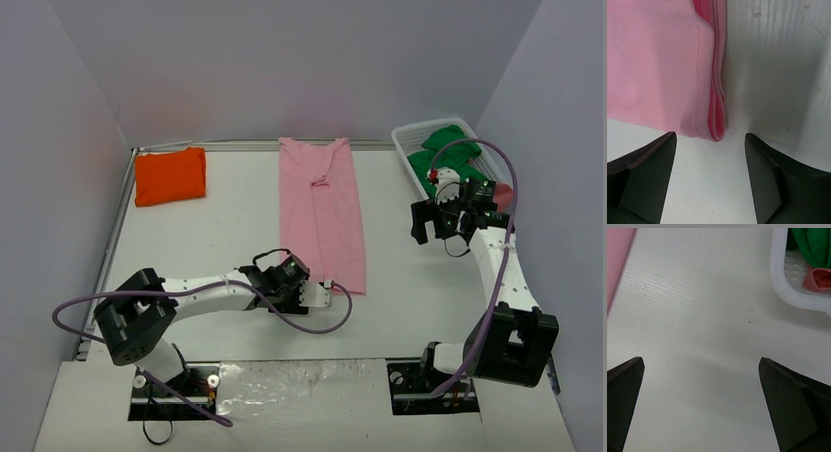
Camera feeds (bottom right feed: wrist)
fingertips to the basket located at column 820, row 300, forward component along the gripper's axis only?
Around 0.061 m
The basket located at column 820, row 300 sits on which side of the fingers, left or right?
Right
